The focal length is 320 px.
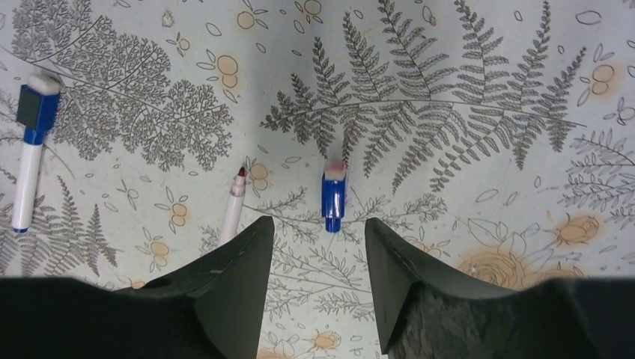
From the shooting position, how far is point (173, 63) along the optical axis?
0.561ft

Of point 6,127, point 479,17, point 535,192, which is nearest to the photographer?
point 479,17

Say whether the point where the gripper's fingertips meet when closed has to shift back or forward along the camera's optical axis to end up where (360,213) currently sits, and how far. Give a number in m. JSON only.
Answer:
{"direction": "forward", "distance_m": 0.042}

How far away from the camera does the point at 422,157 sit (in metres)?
0.174

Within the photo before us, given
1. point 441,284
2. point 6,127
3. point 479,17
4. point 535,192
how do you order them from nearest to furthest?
point 441,284 → point 479,17 → point 535,192 → point 6,127

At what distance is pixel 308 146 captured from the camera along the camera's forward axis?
0.589 ft

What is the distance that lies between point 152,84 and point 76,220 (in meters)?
0.116

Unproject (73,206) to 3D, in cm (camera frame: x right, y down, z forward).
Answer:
(-16.5, 1.5, 21.4)

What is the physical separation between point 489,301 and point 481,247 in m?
0.165

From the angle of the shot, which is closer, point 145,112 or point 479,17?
point 479,17

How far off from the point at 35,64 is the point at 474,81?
23.7 cm

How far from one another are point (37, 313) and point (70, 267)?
0.852 feet

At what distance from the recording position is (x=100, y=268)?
23.2 centimetres

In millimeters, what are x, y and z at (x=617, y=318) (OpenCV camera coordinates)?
(29, 13, 31)

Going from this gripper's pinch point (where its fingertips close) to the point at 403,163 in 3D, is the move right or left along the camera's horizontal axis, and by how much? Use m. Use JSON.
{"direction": "right", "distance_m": 0.046}

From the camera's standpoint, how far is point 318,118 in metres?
0.173

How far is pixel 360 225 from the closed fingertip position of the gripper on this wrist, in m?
0.051

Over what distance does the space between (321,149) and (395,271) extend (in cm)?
10.4

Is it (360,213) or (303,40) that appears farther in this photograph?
(360,213)

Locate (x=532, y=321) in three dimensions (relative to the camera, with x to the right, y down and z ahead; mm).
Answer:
(24, 16, 37)

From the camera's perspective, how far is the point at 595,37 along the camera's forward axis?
5.69 inches

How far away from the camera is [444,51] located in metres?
0.154

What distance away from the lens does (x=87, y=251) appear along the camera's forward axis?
0.227m

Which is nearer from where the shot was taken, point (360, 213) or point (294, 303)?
point (360, 213)

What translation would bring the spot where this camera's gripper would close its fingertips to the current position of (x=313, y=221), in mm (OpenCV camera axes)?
(-4, 5, 47)

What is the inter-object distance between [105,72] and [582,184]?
0.265 metres

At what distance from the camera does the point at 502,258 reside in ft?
0.626
